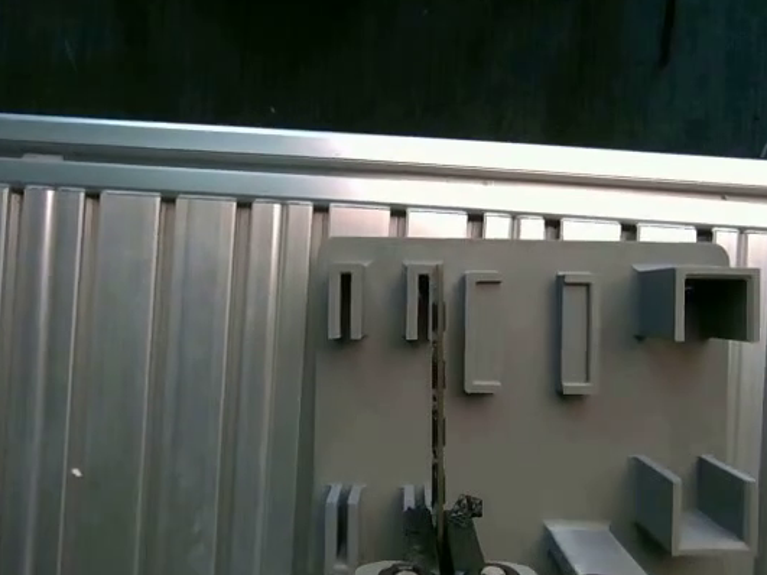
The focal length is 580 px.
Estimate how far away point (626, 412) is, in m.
0.286
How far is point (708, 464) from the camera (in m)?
0.278
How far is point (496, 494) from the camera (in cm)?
28.6
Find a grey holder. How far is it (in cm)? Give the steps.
Position in the image: (717, 526)
Edge pixels: (634, 506), (755, 504)
Apparent span = sqrt((755 - 634)**2 + (506 - 504)**2) = 121 px
Actual span ~ 5.2 cm
Distance from the camera = focal length * actual span / apparent span = 580 * 5.2 / 121 = 24.9 cm
